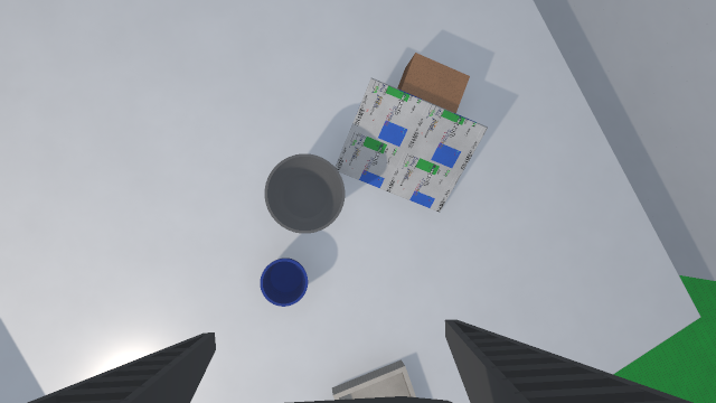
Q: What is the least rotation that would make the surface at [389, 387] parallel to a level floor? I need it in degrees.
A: 0 degrees
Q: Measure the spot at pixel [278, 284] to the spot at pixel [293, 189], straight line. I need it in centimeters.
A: 12 centimetres
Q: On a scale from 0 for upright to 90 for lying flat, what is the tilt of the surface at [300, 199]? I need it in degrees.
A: 90 degrees
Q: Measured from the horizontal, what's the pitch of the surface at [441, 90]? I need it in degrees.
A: 0 degrees
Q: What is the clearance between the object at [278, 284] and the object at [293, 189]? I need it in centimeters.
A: 4 centimetres
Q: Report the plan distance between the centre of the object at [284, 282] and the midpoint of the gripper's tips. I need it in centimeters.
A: 5 centimetres
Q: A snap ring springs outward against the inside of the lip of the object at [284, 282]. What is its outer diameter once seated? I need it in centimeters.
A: 5 centimetres
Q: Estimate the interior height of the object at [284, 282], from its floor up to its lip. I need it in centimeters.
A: 5 centimetres
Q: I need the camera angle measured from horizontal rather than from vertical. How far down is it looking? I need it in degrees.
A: 83 degrees
